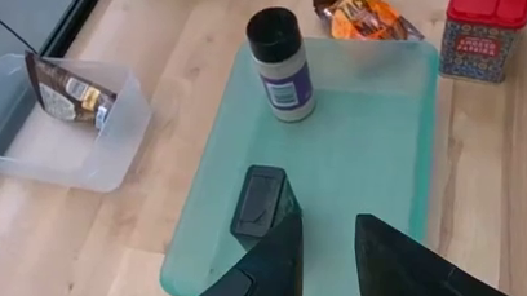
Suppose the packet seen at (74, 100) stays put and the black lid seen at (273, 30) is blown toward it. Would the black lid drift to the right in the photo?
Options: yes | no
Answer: no
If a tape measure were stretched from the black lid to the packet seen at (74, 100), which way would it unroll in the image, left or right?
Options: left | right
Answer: left
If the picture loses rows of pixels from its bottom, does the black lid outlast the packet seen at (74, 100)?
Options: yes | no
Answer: yes
